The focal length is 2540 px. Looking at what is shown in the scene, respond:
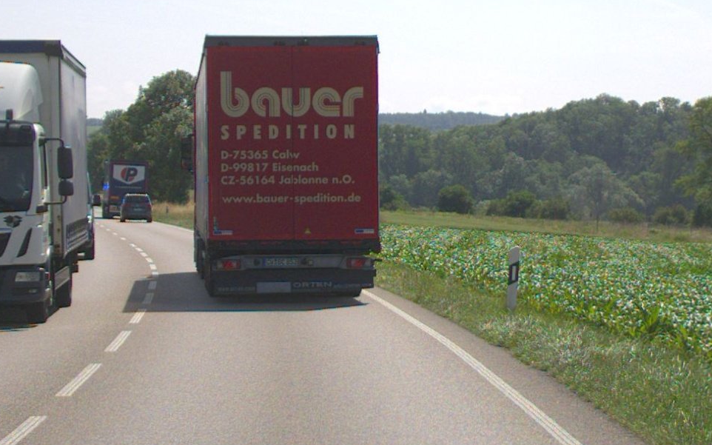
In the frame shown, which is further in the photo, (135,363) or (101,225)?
(101,225)

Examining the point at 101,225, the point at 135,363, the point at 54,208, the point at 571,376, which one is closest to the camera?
the point at 571,376

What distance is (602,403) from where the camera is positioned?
751 inches

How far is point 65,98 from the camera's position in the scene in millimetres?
33187

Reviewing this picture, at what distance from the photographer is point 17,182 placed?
32.9m

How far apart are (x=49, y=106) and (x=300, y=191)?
199 inches

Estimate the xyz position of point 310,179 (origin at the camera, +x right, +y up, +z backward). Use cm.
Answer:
(-66, 62, -3652)

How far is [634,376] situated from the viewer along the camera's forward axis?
19.7 metres

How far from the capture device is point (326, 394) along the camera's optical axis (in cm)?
1972

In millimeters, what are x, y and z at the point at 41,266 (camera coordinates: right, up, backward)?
(-3961, -552, -31941)

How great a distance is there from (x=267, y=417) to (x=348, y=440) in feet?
5.91

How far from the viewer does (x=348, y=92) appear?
36.5 m

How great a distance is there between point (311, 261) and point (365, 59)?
299cm

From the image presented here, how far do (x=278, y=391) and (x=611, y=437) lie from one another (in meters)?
4.51

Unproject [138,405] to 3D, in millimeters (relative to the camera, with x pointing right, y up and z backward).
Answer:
(-1617, -1345, -18812)

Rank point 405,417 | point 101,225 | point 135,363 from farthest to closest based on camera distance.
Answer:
point 101,225, point 135,363, point 405,417

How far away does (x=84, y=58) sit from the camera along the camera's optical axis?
110 feet

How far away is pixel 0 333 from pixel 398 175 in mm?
8745

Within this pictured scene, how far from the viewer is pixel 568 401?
19.3 metres

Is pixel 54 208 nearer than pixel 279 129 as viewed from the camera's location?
Yes

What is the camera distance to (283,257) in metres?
36.5

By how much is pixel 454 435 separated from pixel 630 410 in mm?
2084
